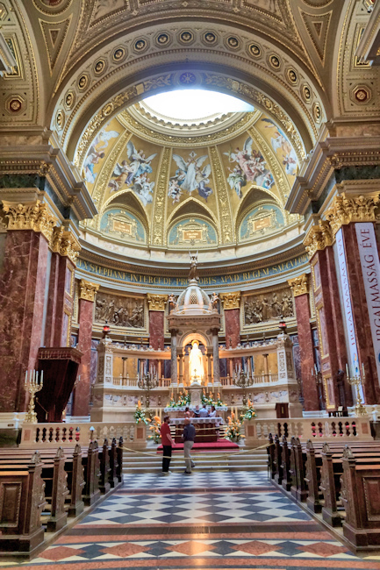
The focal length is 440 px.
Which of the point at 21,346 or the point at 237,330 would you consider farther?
the point at 237,330

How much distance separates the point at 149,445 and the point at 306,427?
555cm

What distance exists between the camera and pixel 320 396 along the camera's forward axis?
68.5 ft

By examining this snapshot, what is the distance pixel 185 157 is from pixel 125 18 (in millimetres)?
13291

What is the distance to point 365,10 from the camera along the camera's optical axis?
1403 centimetres

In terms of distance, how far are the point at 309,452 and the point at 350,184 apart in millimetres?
10433

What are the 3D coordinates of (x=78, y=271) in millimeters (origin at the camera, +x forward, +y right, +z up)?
(24281, -6188, 755)

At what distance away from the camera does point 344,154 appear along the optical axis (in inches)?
583

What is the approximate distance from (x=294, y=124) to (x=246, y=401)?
486 inches

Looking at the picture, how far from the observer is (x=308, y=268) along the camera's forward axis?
2373 cm

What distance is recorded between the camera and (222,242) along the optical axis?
29.2 m

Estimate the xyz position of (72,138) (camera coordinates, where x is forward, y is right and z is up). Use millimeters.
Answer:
(17609, -4735, 5883)

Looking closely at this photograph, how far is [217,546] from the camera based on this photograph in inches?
197

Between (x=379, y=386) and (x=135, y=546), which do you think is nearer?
(x=135, y=546)

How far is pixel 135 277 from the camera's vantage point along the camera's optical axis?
27.5 metres

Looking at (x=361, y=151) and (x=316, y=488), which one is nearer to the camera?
(x=316, y=488)

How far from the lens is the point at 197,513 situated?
22.0 feet

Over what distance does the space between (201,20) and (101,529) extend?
17.0m

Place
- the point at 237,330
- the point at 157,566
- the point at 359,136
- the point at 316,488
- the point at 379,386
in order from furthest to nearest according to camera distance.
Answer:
the point at 237,330, the point at 359,136, the point at 379,386, the point at 316,488, the point at 157,566

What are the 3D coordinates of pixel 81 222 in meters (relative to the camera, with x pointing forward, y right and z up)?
(25.12, -6.25, 3.60)

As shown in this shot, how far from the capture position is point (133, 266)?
26984 mm

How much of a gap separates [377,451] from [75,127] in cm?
1606

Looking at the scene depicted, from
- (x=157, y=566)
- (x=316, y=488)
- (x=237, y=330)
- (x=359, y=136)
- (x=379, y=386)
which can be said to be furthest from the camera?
(x=237, y=330)
